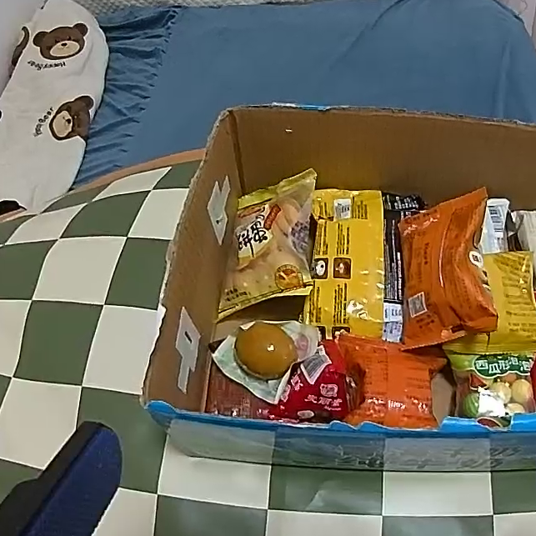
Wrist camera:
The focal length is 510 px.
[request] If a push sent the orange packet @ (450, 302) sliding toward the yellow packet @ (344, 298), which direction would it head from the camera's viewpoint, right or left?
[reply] left
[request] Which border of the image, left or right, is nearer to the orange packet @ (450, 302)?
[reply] right
